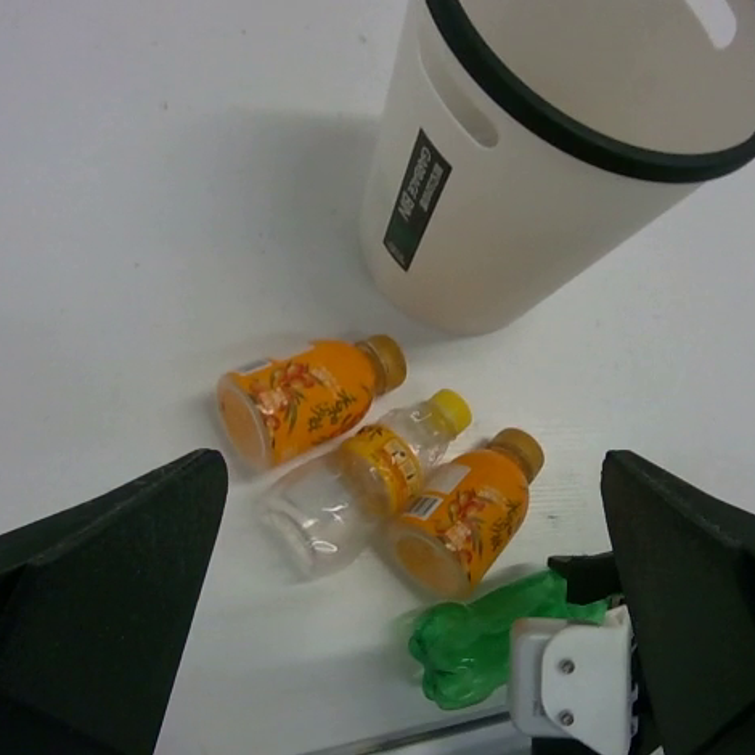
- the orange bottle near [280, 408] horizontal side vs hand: left
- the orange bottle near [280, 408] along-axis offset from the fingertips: 13.2 centimeters
